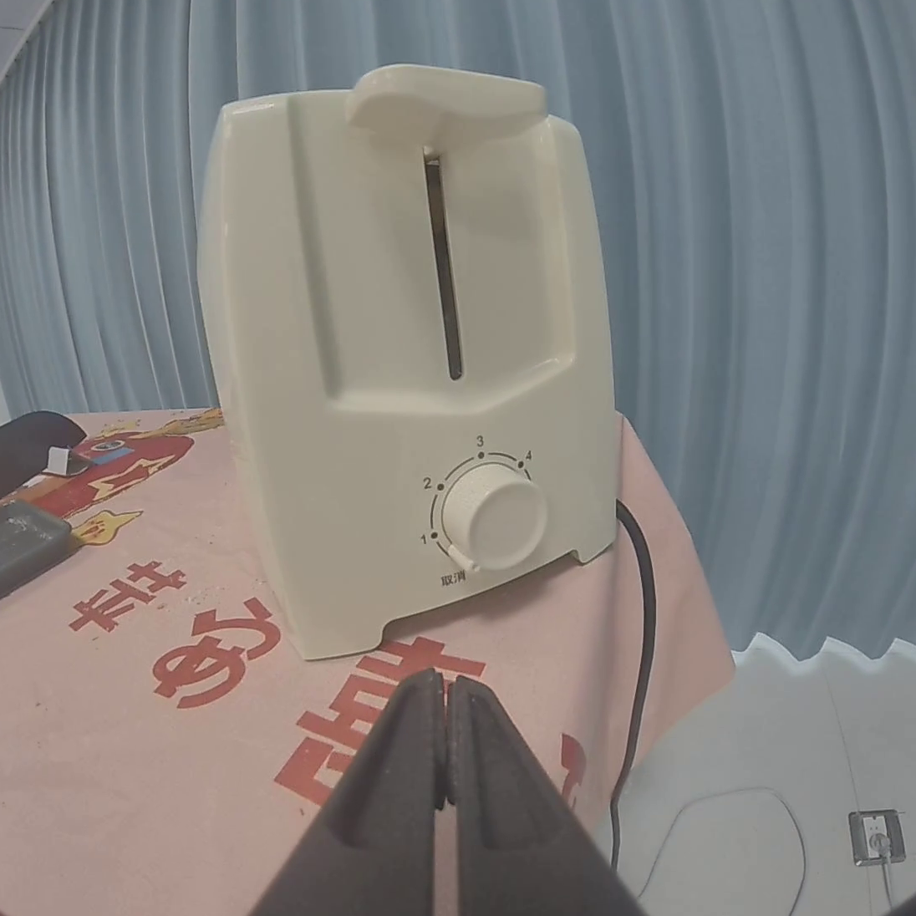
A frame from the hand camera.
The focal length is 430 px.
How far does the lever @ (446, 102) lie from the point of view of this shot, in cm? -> Around 9.4 cm.
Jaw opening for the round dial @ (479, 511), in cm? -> Best guess: 3.2 cm.
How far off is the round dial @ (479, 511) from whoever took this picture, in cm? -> About 11.9 cm.
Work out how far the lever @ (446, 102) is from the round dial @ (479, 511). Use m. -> It's about 0.111 m.
